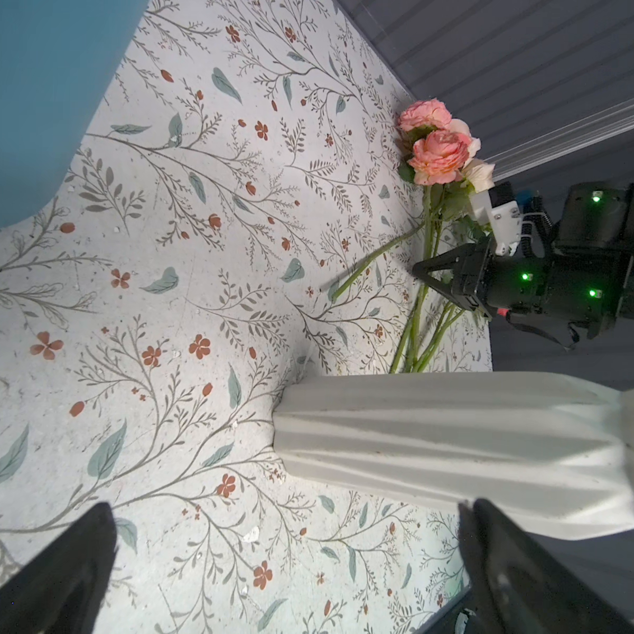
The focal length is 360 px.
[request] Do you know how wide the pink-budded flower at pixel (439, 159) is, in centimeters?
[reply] ~7.5 cm
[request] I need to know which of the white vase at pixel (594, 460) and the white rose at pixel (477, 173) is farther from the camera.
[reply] The white rose
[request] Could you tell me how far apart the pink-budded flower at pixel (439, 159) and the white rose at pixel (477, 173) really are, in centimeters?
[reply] ~16.2 cm
